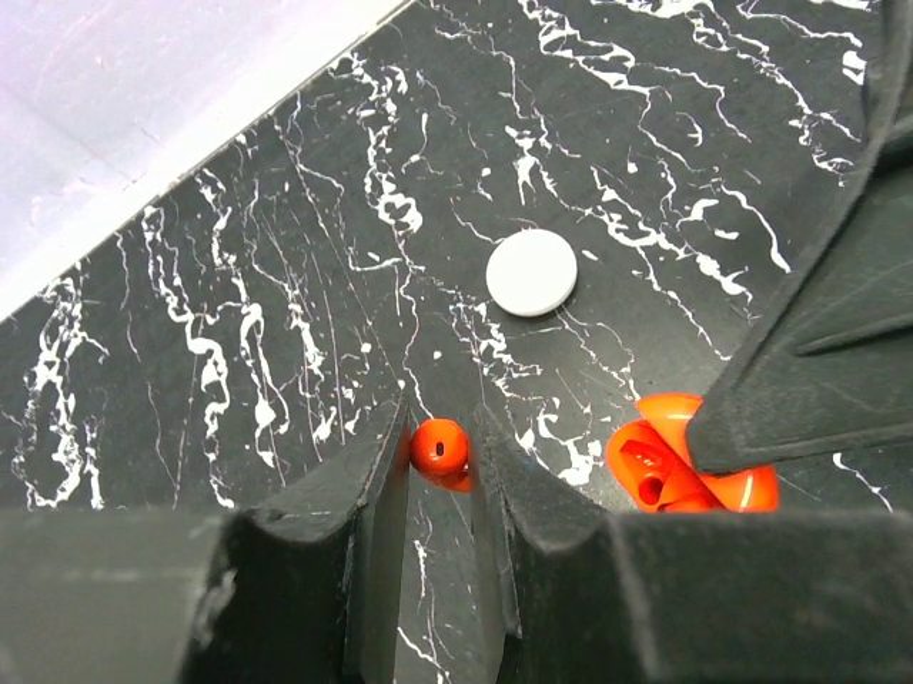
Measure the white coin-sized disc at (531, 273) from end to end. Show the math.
Actual size ≈ 5.0 cm
Opposite edges: (487, 273), (577, 273)
Size in the image = 577 - 487 = 90 px
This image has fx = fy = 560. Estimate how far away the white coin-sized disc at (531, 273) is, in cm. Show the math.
Distance = focal length × actual size / size in the image = 560 × 5.0 / 90 = 31.1 cm
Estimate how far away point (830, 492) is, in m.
0.230
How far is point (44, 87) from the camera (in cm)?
41.3
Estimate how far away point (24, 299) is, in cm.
51.1
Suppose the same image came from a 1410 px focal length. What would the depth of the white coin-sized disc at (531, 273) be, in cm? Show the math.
Distance = focal length × actual size / size in the image = 1410 × 5.0 / 90 = 78.3 cm
